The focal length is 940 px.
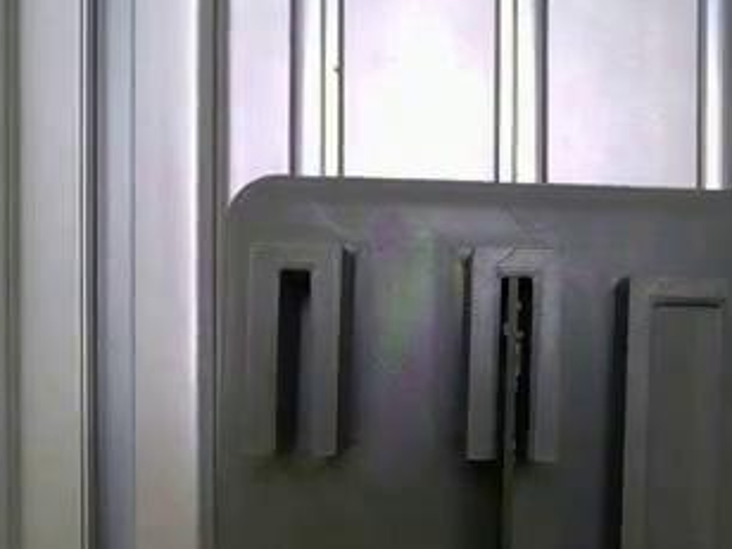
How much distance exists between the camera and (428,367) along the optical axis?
0.173 meters

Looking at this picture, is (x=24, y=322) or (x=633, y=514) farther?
(x=24, y=322)

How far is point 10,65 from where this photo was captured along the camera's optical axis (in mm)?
191

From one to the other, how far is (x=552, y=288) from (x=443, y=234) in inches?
1.20

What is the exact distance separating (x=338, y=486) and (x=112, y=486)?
4.6 cm

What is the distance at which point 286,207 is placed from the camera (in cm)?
17.7

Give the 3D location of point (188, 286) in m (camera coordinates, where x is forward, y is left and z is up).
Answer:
(0.184, 0.034, -0.003)

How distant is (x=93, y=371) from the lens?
18.5 centimetres

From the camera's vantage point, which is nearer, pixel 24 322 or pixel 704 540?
pixel 704 540

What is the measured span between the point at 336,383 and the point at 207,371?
4.0cm

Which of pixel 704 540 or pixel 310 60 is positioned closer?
pixel 704 540

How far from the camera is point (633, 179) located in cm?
18.1

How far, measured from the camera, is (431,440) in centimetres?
17.1

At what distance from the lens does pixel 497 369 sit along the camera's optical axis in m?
0.151

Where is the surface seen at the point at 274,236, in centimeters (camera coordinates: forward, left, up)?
(17.6, 1.7, 0.7)

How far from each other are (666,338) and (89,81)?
0.120m

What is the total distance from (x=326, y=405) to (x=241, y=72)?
73mm

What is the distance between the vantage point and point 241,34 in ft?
0.622

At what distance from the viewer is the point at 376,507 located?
17.1cm

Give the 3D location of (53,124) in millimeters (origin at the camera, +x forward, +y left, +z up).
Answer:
(190, 60, 28)

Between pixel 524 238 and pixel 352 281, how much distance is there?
0.107 ft
